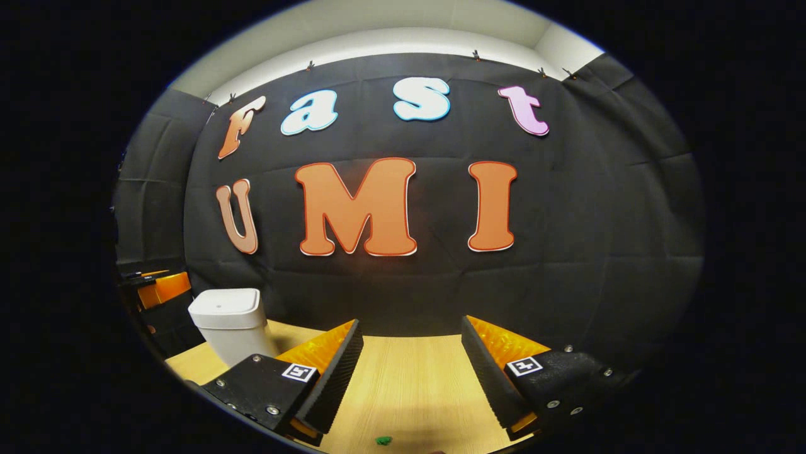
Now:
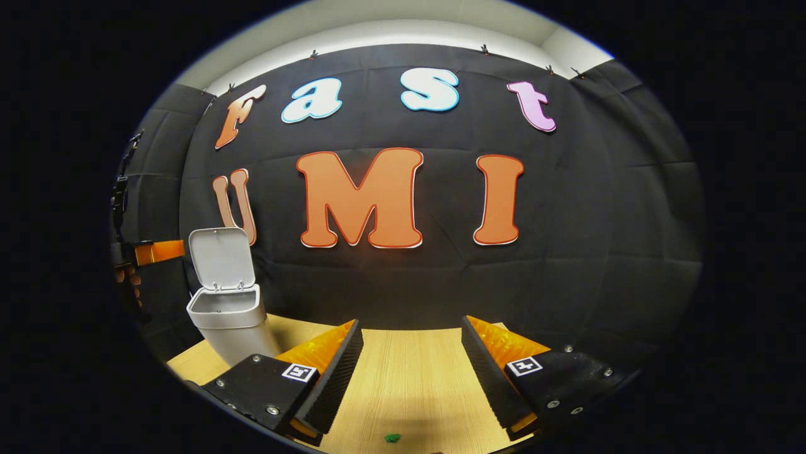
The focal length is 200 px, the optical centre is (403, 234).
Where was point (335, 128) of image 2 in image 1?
[332, 139]
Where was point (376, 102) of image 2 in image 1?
[370, 113]
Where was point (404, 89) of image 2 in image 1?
[397, 100]
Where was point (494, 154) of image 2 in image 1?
[486, 161]
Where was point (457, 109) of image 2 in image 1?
[448, 117]
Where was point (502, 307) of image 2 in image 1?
[500, 313]
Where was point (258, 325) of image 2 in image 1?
[258, 327]
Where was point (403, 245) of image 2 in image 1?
[399, 253]
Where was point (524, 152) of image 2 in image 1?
[517, 157]
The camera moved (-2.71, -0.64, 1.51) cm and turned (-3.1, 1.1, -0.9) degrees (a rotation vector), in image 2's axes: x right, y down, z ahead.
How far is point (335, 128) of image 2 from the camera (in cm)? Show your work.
Same point in image 1: (332, 139)
Lens distortion: too large to triangulate
Depth by eye: about 52.1 cm
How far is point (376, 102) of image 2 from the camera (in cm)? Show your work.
Same point in image 1: (370, 113)
Lens distortion: too large to triangulate
Depth by eye: about 50.7 cm
